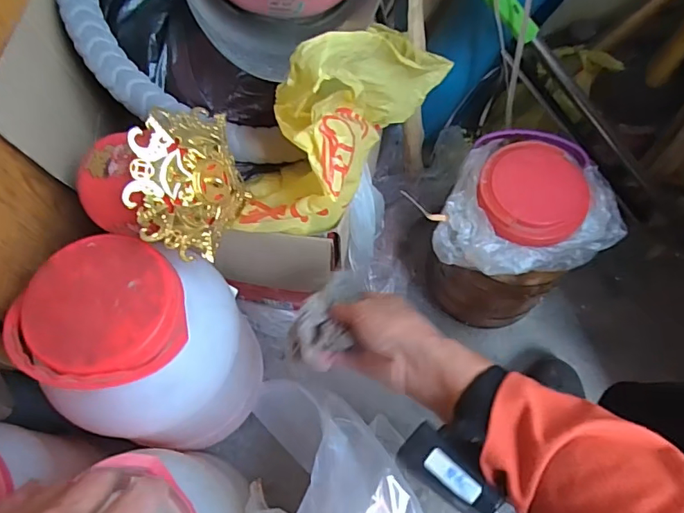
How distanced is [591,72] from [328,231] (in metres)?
0.500

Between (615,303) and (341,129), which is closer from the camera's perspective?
(341,129)

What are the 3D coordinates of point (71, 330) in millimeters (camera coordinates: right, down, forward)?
(-231, 63, 431)

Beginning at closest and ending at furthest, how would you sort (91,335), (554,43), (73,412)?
1. (91,335)
2. (73,412)
3. (554,43)

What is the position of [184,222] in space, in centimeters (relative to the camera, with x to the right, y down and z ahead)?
(-13.6, -3.0, 43.6)

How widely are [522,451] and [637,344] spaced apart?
543mm

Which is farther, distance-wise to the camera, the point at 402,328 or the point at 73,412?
the point at 73,412

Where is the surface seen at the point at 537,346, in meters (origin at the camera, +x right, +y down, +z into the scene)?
(0.297, 0.137, 0.767)

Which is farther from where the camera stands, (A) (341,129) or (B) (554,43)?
(B) (554,43)

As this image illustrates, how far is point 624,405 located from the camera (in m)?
0.530

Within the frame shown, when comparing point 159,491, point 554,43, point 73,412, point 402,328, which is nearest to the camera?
point 159,491

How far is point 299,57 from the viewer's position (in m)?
0.352

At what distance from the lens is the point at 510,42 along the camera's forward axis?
24.35 inches

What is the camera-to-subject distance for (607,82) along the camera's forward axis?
775 millimetres

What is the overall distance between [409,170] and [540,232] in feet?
0.924

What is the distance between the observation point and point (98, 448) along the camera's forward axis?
68.0cm

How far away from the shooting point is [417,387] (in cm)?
37.1

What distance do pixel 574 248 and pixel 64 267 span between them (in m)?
0.519

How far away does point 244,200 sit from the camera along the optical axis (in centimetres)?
50.5

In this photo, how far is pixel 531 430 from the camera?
30.7cm

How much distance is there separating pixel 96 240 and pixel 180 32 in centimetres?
23.0

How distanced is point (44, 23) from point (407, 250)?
0.557 m

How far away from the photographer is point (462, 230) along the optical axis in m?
0.561
